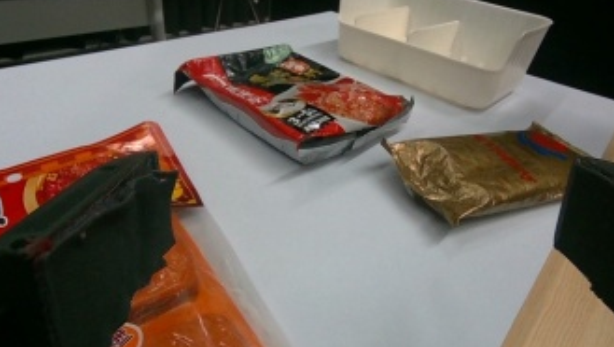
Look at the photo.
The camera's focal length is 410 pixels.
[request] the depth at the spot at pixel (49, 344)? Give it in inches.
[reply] 2.3
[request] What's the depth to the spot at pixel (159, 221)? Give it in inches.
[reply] 3.3
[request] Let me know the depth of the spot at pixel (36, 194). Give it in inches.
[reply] 9.9
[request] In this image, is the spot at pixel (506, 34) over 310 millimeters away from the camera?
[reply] Yes.
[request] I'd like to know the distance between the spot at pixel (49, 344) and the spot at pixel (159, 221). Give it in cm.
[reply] 3.0
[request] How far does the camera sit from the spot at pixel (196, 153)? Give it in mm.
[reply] 327
